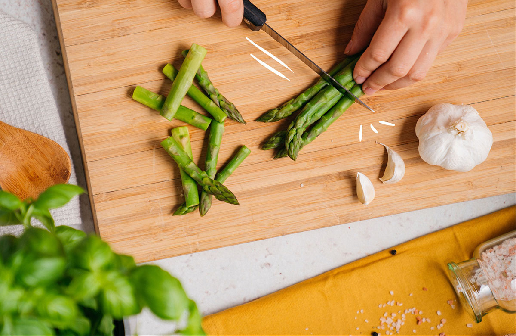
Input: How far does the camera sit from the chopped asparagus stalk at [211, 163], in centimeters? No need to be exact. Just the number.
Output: 33
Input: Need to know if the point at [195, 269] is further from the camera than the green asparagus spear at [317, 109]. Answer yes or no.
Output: yes
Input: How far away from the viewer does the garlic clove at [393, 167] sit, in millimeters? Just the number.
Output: 334
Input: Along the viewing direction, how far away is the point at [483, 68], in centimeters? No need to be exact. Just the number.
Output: 34
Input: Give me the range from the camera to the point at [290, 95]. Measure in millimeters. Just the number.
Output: 340
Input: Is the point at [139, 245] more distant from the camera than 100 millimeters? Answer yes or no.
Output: yes
